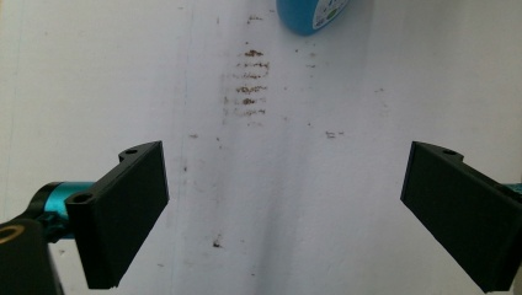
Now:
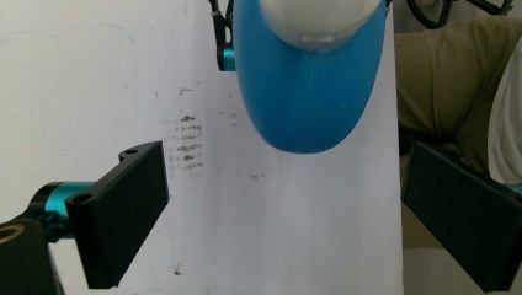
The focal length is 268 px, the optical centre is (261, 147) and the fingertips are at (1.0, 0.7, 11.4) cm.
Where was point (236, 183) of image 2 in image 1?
[306, 140]
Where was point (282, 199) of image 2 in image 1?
[363, 167]
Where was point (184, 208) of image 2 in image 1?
[236, 164]
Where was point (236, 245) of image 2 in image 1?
[297, 218]
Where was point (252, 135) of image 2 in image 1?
[333, 83]
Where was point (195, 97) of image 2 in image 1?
[265, 28]
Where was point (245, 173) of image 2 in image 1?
[319, 129]
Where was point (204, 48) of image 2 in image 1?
out of view
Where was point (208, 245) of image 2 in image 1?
[261, 214]
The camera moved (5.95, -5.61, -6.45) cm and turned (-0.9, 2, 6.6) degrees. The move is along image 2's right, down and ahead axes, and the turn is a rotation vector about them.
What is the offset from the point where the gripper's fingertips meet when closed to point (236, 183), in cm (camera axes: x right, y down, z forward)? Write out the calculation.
In image 1: (306, 140)
Lens distortion: small
With the camera's turn undone = (306, 140) rotated by (0.9, -2, -6.6) degrees = (295, 131)
Shift in x = 295 - 236 = 59 px
Pixels from centre = 295 - 261 = 34 px
Depth = (focal length · move right - pixels from centre · move ahead) / shift = (268 · 5.95 - 34 · (-6.45)) / 59 = (1594.6 - (-219.3)) / 59 = 1813.9 / 59 = 30.7 cm
Right of the camera = (x - centre x) · depth / focal length = (236 - 261) · 30.7 / 268 = -2.9 cm
Down from the camera = (y - centre y) · depth / focal length = (183 - 147) · 30.7 / 268 = 4.1 cm
Offset = (right, down, depth) - fingertips = (-2.9, 4.1, 30.7) - (1.0, 0.7, 11.4) = (-3.9, 3.4, 19.3) cm
Between the fingers? no
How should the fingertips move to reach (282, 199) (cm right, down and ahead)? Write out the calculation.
In image 1: (363, 167)
Lens distortion: small
With the camera's turn undone = (363, 167) rotated by (0.9, -2, -6.6) degrees = (354, 151)
Shift in x = 354 - 282 = 72 px
Pixels from centre = 354 - 261 = 93 px
Depth = (focal length · move right - pixels from centre · move ahead) / shift = (268 · 5.95 - 93 · (-6.45)) / 72 = (1594.6 - (-599.85)) / 72 = 2194.45 / 72 = 30.5 cm
Right of the camera = (x - centre x) · depth / focal length = (282 - 261) · 30.5 / 268 = 2.4 cm
Down from the camera = (y - centre y) · depth / focal length = (199 - 147) · 30.5 / 268 = 5.9 cm
Offset = (right, down, depth) - fingertips = (2.4, 5.9, 30.5) - (1.0, 0.7, 11.4) = (1.4, 5.2, 19.1) cm
Between the fingers? no
